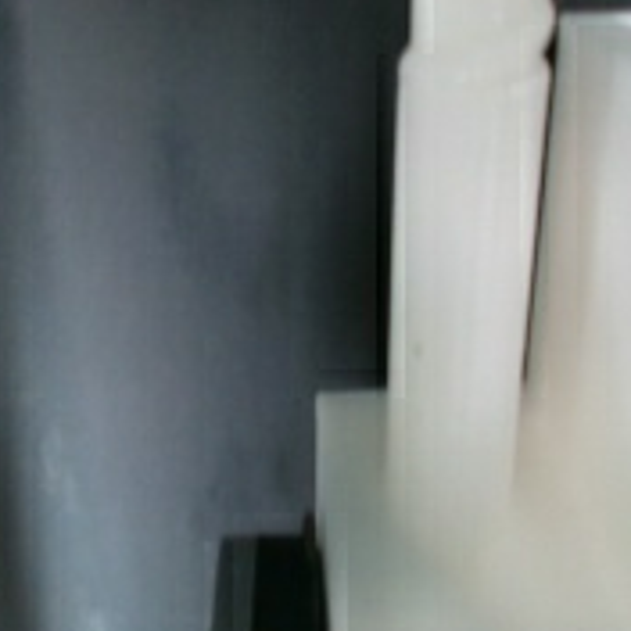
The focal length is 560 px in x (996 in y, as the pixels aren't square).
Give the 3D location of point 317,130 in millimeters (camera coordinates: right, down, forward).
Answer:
(0, -16, 85)

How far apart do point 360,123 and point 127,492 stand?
57 millimetres

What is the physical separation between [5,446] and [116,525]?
21 mm

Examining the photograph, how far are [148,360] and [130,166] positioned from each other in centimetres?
2.0

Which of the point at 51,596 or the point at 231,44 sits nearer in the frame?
the point at 231,44

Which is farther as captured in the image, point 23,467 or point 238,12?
point 23,467

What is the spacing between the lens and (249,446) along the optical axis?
0.328ft

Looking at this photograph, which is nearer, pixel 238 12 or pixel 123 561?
pixel 238 12

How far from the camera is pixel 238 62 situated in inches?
3.27

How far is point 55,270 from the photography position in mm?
93

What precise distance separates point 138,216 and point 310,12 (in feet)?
0.108

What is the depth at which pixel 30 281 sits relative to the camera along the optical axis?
0.093 meters

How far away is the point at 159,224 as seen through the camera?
0.090 m

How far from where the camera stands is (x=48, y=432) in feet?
0.331

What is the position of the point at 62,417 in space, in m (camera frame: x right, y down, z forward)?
(-0.045, 0.010, 0.100)

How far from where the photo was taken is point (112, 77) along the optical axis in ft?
0.276

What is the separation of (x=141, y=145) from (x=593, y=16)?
2.50 inches

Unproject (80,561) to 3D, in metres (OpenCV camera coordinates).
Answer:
(-0.045, 0.026, 0.108)

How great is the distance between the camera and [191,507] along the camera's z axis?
10.4cm

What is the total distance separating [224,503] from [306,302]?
0.091 feet

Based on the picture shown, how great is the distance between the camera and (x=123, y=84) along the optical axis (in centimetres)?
8.4
